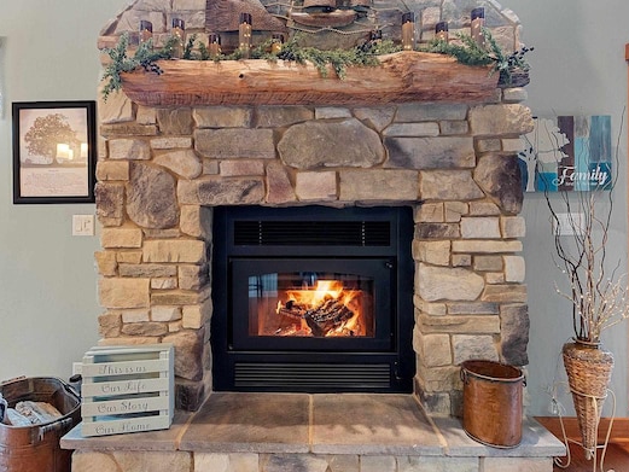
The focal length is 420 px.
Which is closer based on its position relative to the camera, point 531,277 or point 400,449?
point 400,449

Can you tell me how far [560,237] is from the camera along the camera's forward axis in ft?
7.54

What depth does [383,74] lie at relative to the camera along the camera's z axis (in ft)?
5.48

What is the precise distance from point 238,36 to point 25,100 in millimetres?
1430

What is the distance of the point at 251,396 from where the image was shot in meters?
2.06

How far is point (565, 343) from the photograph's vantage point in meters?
2.28

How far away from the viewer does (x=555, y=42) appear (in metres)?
2.30

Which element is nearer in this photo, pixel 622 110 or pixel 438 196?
pixel 438 196

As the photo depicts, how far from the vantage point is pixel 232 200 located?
72.8 inches

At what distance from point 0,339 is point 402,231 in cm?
235

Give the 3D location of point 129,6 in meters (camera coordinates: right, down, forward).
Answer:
(-0.82, -1.02, 1.83)

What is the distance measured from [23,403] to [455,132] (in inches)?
95.4

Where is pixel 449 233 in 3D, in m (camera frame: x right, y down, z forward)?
(0.60, -0.01, 1.86)

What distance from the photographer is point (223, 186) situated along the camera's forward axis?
1.85 m

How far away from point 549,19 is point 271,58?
1.67m

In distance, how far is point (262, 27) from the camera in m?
1.83

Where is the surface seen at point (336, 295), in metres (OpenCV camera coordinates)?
(0.11, 0.30, 2.16)

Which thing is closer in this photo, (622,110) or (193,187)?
(193,187)

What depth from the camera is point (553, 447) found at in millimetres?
1649

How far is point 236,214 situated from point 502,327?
52.6 inches

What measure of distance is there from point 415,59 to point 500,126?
509 mm
